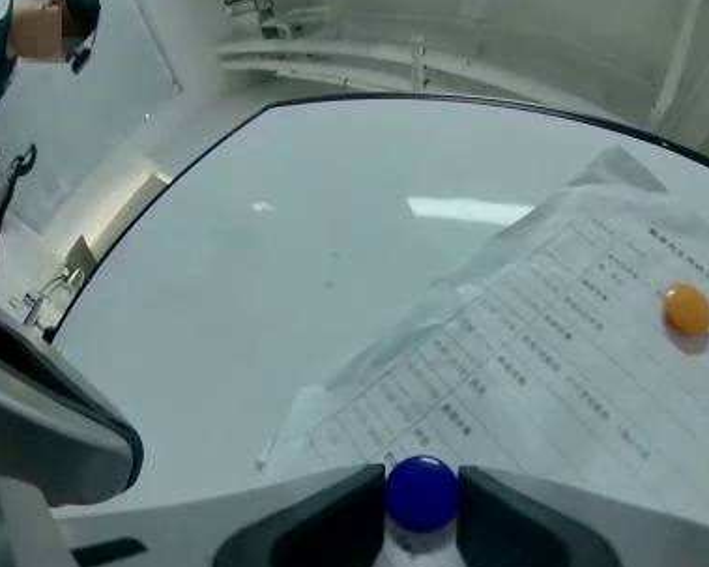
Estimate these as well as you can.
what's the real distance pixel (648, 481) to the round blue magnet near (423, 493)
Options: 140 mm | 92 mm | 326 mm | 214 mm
92 mm
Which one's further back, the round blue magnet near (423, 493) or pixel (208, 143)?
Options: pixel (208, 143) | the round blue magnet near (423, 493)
pixel (208, 143)
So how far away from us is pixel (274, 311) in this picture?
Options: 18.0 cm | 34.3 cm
18.0 cm
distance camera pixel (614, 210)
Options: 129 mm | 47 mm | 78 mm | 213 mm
129 mm
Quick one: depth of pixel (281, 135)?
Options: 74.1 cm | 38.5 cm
38.5 cm
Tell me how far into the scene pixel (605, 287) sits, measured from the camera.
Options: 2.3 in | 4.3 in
4.3 in
